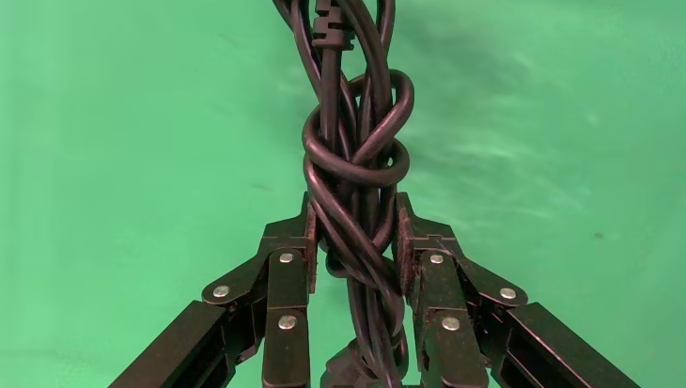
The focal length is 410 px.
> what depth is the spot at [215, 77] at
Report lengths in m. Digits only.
0.225
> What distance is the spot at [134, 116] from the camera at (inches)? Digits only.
9.3
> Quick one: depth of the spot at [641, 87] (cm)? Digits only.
20.9
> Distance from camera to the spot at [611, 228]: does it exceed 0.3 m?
Nope
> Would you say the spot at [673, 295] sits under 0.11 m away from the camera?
Nope
